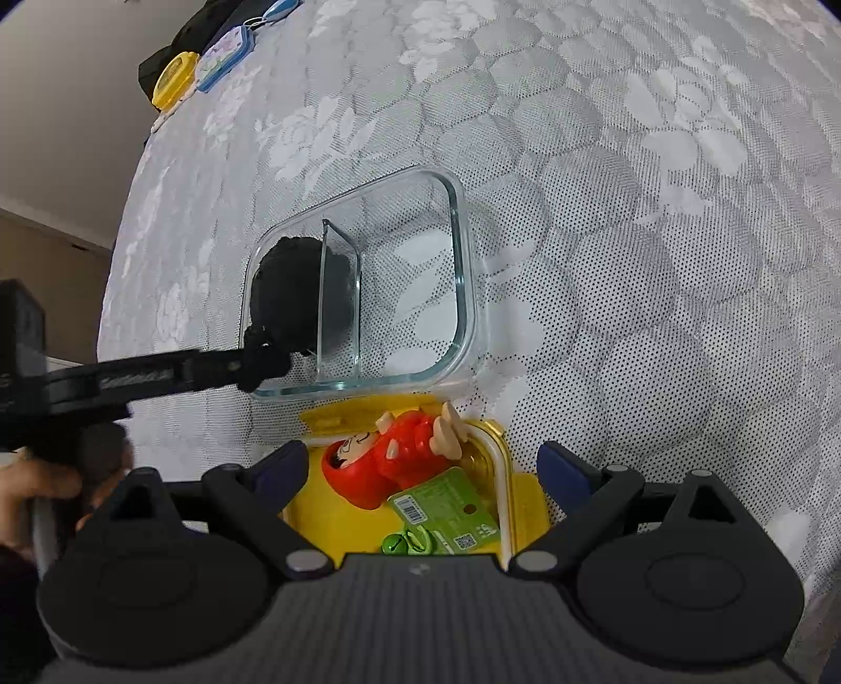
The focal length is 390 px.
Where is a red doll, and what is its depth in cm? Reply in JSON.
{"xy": [413, 447], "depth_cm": 20.6}
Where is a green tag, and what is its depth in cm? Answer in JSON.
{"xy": [445, 504], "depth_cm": 21.4}
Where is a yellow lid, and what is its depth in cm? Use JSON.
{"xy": [176, 77], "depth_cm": 58.6}
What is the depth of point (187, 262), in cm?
43.5
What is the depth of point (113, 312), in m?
0.546
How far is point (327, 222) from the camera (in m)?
0.275
